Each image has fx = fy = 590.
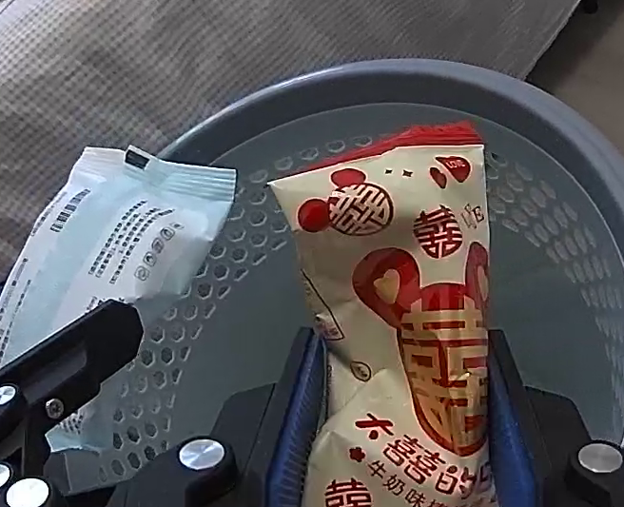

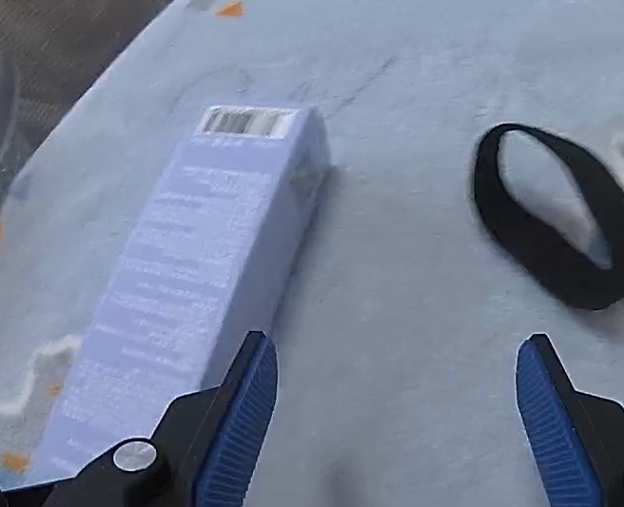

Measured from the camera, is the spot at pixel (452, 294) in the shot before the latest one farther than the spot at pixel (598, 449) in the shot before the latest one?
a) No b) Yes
b
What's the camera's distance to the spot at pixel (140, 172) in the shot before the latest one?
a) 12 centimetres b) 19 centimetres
b
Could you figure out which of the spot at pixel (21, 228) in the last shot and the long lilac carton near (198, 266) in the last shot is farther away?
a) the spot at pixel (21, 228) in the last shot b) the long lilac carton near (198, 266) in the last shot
a
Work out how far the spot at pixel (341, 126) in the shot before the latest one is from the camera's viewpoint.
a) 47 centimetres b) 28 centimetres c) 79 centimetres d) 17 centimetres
b
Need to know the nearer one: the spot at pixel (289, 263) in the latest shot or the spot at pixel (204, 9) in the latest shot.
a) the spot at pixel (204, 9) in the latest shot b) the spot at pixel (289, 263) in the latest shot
b
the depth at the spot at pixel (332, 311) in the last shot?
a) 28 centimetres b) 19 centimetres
b
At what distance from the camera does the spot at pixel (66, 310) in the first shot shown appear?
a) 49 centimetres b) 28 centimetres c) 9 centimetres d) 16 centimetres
d
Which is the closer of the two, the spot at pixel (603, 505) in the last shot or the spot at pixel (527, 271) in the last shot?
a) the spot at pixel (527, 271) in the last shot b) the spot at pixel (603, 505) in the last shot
b
